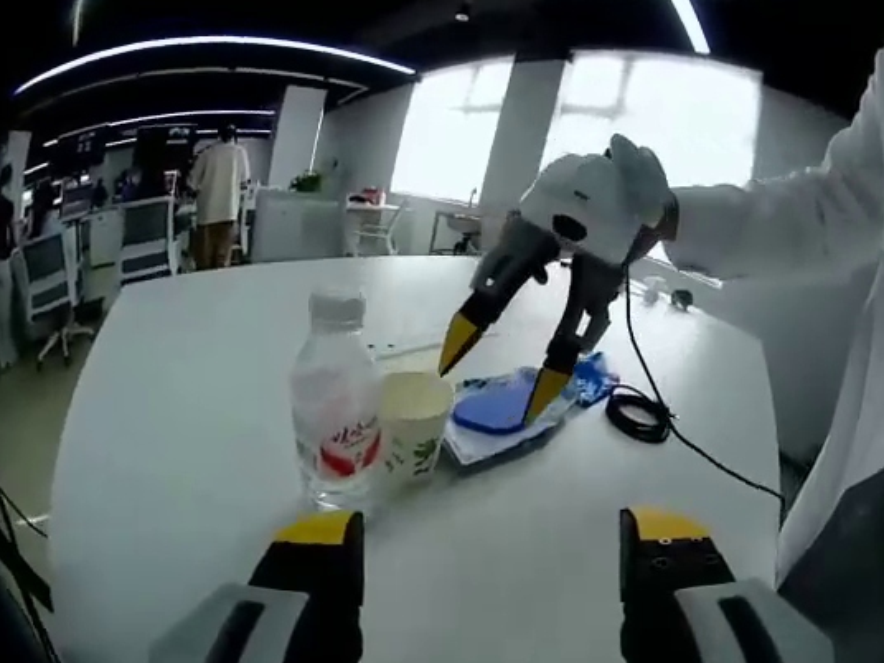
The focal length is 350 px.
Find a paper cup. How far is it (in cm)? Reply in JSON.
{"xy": [418, 398], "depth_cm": 27.4}
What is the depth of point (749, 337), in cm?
143.2
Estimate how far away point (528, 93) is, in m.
2.571
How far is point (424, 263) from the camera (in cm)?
108.2
